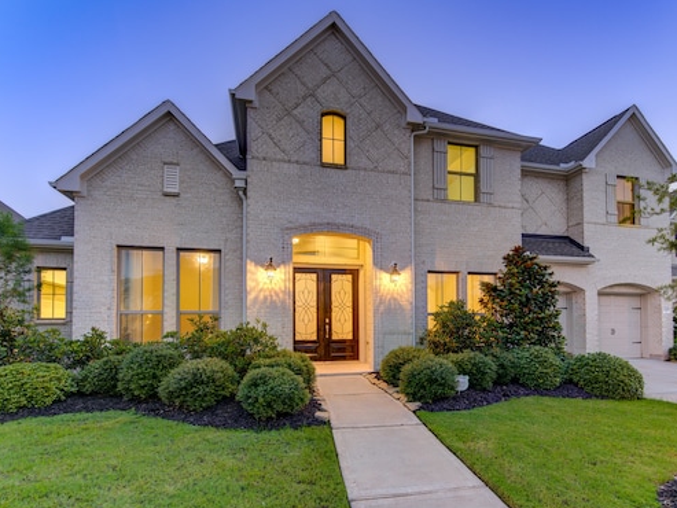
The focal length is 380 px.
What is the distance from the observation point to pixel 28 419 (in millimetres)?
6505

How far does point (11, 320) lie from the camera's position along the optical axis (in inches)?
319

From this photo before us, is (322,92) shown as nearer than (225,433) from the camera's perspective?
No

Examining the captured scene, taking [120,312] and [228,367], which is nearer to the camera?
[228,367]

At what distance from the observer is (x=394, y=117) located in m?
10.3

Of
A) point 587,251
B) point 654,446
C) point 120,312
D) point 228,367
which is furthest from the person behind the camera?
point 587,251

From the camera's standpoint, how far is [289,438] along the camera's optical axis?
219 inches

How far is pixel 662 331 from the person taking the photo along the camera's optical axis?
12.9 meters

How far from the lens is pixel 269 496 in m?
3.94

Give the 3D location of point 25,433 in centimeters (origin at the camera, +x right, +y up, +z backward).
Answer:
(-441, -253, -586)

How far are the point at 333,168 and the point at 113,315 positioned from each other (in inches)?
246

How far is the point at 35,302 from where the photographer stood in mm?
10255

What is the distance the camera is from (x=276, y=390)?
20.3 ft

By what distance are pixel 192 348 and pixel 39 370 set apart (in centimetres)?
249

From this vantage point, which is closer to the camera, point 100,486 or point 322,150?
point 100,486

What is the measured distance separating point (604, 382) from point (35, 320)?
13.3 m

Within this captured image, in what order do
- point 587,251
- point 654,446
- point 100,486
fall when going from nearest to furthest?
point 100,486, point 654,446, point 587,251

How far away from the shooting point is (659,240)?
4.47m

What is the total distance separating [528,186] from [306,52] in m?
8.39

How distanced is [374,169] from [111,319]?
23.8 feet

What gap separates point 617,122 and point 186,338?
15020 mm

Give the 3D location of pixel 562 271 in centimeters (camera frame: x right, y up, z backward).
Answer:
(733, -55, -1207)

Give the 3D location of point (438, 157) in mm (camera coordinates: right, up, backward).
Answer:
(2926, 2818, -10898)
